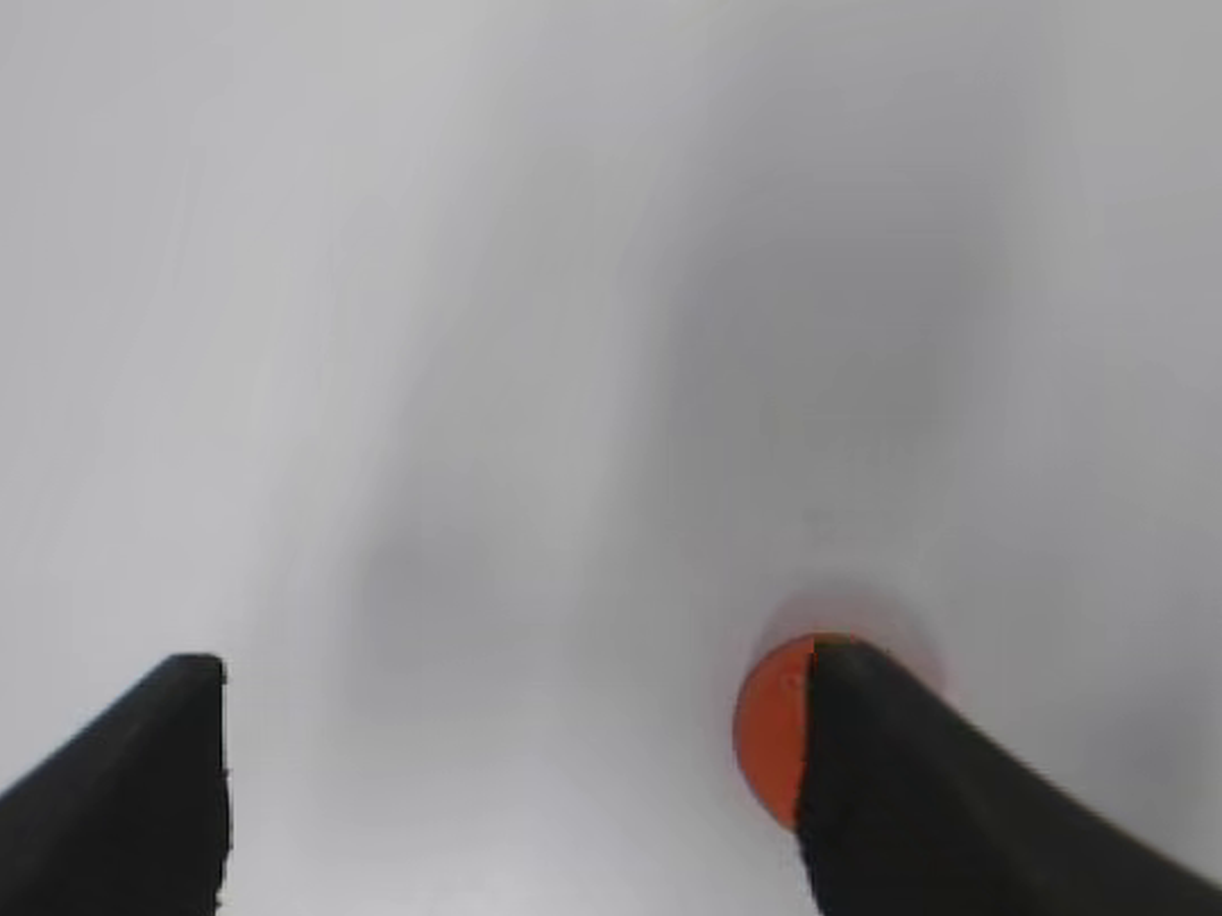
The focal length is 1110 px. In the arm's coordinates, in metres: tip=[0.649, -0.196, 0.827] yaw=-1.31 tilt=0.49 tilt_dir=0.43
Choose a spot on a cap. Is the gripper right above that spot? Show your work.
Cap: at (771, 726)
Where the gripper would land: (543, 683)
Offset right in the image ≈ 0.035 m
Offset up in the image ≈ -0.005 m
Image right, in the arm's axes = (cos(yaw), sin(yaw)) = (cos(-1.31), sin(-1.31)) = (0.258, -0.966)
Image up, in the arm's axes = (-sin(yaw), cos(yaw)) = (0.966, 0.258)
Move = offset right × image right + offset up × image up = 0.035 × (0.258, -0.966) + (-0.005) × (0.966, 0.258) = (0.004, -0.035) m
New position = tip + move = (0.649, -0.196) + (0.004, -0.035) = (0.653, -0.231) m
Distance to move = √(0.004² + (-0.035)²) = 0.035 m
Lined up (within 0.02 m)? 0.035 ≥ 0.02, so no
